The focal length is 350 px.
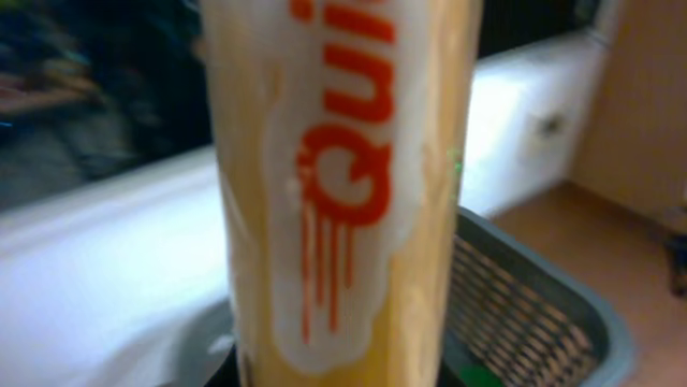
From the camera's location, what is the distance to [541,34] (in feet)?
2.446

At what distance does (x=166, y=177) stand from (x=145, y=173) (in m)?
0.029

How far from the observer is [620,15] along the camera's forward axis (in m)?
0.787

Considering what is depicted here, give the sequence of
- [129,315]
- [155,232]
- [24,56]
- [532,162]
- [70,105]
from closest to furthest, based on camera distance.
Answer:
[24,56]
[70,105]
[155,232]
[129,315]
[532,162]

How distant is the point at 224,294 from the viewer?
0.595 m

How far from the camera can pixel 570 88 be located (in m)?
0.825

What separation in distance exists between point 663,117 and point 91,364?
1214 millimetres

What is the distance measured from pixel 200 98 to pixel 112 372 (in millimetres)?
460

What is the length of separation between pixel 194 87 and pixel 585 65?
85.8 cm

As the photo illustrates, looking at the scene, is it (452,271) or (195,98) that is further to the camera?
(452,271)

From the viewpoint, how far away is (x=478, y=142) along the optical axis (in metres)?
0.744

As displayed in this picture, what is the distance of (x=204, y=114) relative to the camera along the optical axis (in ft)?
1.576

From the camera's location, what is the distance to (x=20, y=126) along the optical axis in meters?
0.387

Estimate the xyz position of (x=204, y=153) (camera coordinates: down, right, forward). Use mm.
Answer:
(-58, -200, 498)

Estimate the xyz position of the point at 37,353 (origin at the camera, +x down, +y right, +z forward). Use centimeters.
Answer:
(21.7, -42.1, 47.3)

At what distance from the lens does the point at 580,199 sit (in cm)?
94.4

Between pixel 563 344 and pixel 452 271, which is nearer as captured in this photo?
pixel 563 344

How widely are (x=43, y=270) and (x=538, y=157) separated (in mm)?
1015

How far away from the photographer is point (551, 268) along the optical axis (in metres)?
0.427

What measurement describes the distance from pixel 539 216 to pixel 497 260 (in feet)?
1.695

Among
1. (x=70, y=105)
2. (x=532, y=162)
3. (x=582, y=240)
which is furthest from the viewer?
(x=532, y=162)

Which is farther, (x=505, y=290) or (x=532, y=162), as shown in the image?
(x=532, y=162)

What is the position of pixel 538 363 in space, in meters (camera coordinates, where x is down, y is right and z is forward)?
(0.229, 0.262, 0.466)
